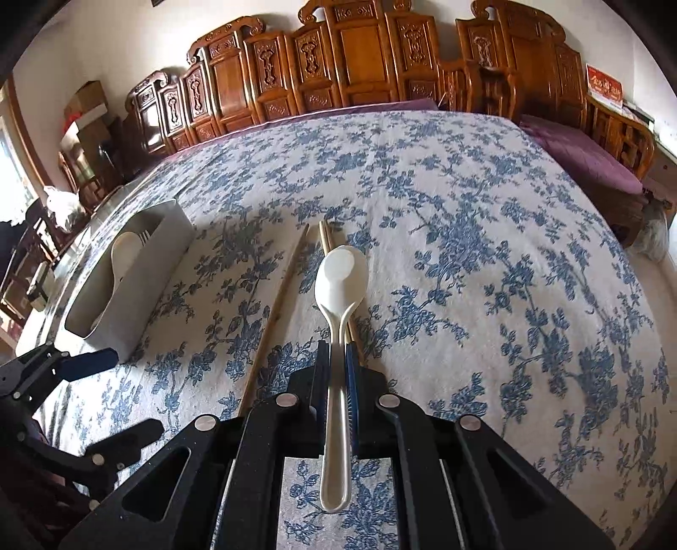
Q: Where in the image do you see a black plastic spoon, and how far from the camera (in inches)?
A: I can't spot any black plastic spoon.
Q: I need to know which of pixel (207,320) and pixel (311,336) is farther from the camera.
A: Pixel (207,320) is further.
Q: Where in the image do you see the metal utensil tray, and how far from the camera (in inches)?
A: (131,271), 8.0 inches
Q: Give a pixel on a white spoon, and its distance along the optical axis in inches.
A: (341,275), 5.6 inches
